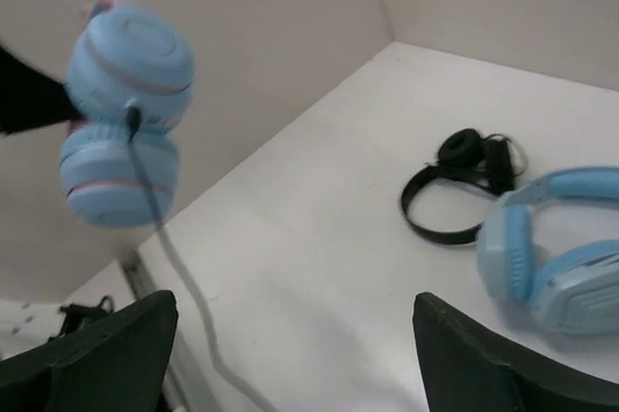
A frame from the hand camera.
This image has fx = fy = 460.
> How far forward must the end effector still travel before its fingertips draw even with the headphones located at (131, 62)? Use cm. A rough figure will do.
18 cm
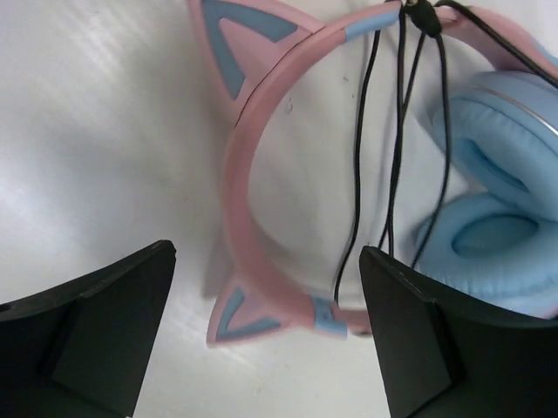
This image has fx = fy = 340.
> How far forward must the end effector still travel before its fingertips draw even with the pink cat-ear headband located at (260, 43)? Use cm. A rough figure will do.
6 cm
